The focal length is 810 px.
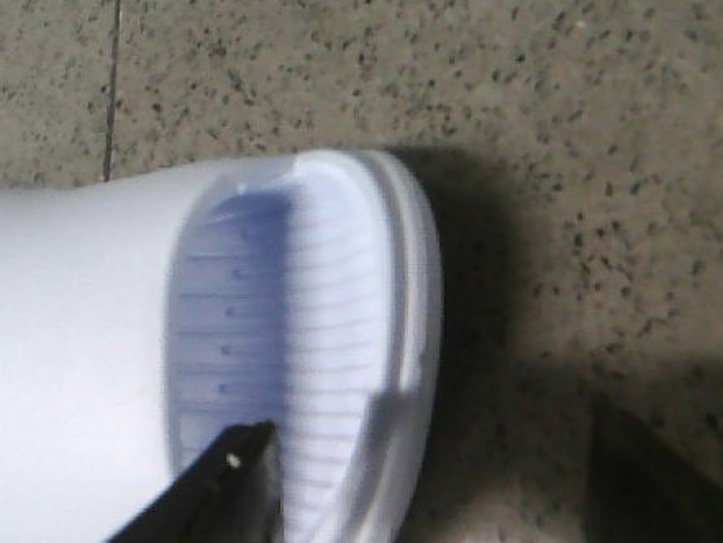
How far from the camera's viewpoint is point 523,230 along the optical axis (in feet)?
0.534

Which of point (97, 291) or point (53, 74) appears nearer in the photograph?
point (97, 291)

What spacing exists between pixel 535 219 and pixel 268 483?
3.16 inches

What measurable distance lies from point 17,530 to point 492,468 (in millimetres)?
95

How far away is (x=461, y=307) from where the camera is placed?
0.168 m

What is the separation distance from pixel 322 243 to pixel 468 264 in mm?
32

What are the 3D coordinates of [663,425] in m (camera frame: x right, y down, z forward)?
(0.053, 0.027, 0.140)

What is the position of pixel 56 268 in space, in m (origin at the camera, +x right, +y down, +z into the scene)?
(-0.061, -0.001, 0.166)

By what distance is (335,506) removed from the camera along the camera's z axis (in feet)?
0.473

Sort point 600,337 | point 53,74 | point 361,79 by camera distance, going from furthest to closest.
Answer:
point 53,74 > point 361,79 > point 600,337

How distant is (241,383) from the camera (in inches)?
6.50

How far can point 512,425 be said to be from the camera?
0.157 m

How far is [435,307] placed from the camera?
14.3 centimetres

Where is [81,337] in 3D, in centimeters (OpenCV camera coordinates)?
(-5.4, 1.3, 16.1)

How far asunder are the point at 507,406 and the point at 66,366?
86mm

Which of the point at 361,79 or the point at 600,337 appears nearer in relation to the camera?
the point at 600,337

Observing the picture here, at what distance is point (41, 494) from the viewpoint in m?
0.163

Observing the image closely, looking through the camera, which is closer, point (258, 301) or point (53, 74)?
point (258, 301)

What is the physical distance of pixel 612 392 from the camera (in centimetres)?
14.7

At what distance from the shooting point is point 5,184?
0.274 metres

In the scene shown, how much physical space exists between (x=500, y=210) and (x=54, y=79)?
171mm

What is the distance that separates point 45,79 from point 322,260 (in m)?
0.159

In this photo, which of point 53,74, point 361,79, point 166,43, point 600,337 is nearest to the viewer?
point 600,337
